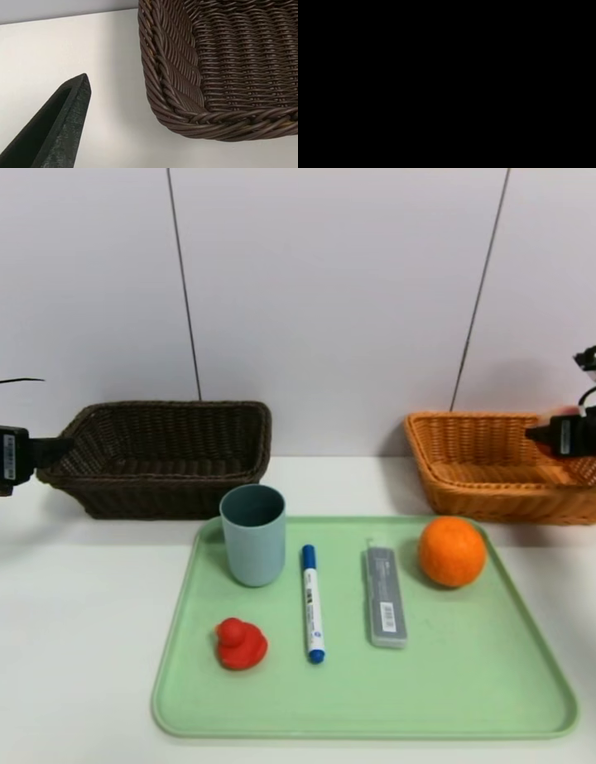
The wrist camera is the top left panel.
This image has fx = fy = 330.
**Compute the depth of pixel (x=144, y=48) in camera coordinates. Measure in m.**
Roughly 0.221 m

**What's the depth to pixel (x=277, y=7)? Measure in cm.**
Roughly 33.3 cm

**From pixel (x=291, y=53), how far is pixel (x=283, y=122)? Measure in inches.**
Roughly 5.6 in

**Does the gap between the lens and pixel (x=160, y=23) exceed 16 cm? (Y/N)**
Y

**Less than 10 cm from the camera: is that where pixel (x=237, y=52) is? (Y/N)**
N

